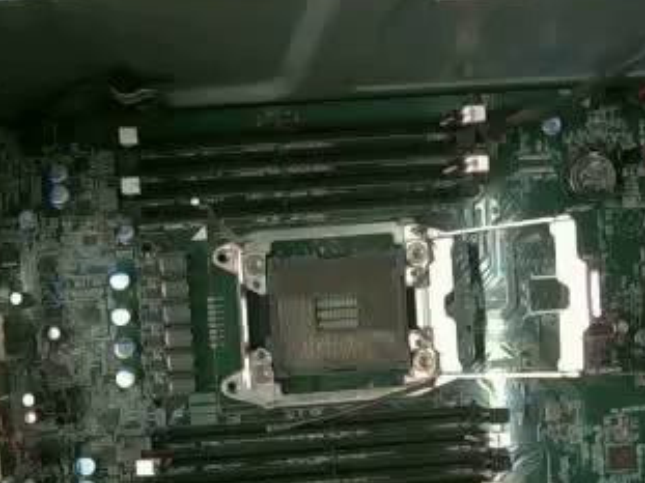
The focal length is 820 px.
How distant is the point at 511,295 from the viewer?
0.369 meters

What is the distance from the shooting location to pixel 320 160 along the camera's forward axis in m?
0.362

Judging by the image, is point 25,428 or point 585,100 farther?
point 585,100

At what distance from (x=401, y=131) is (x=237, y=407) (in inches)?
5.42

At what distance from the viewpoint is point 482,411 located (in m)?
0.360

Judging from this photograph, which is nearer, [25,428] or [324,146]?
[25,428]

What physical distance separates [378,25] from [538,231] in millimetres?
133

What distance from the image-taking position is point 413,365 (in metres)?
0.356

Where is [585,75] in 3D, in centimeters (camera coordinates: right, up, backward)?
(11.0, 6.9, -37.8)

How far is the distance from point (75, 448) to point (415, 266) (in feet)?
0.543

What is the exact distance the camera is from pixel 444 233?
0.358 m

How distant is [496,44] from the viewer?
0.324 m

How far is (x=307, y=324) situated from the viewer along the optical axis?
0.352 meters

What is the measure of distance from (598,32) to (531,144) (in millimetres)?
68

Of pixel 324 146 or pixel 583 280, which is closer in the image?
pixel 583 280

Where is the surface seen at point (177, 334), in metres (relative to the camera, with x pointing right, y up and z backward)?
(-0.062, -0.039, -0.340)

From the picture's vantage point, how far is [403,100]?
368 millimetres

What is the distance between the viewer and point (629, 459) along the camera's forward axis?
0.370 meters

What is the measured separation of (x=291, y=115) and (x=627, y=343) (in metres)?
0.177

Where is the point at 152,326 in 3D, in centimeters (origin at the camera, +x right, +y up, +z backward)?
(-7.3, -3.6, -34.2)

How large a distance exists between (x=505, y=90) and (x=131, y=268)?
0.580ft

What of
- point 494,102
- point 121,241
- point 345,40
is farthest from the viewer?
point 494,102

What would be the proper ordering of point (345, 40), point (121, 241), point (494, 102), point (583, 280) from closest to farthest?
point (345, 40)
point (583, 280)
point (121, 241)
point (494, 102)
